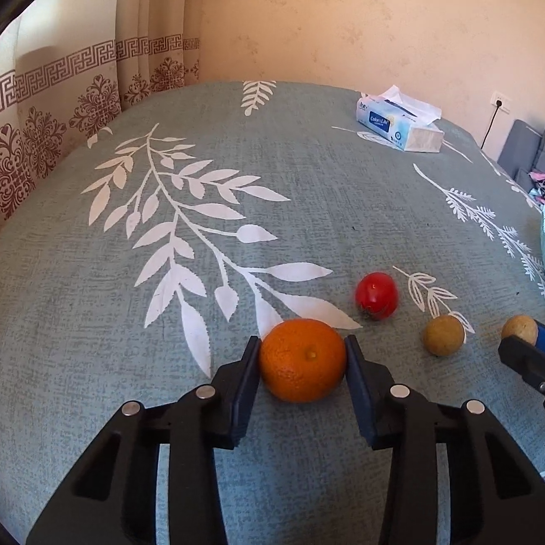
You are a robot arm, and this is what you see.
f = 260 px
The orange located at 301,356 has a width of 4 centimeters.
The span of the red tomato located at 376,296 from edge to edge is 3 centimeters.
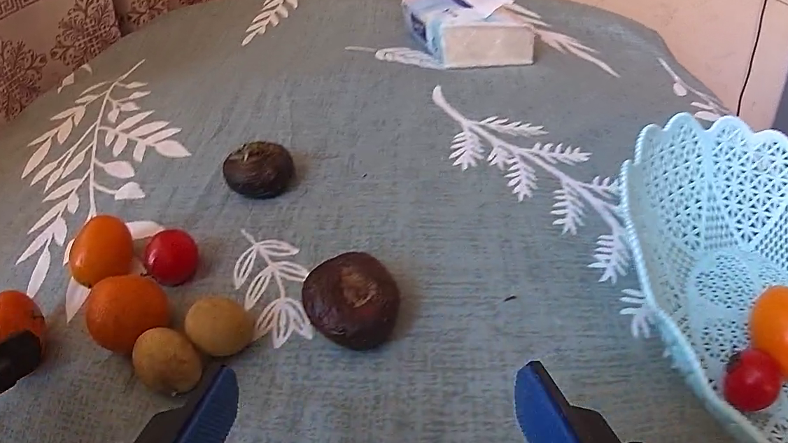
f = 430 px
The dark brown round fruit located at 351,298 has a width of 4 centimeters.
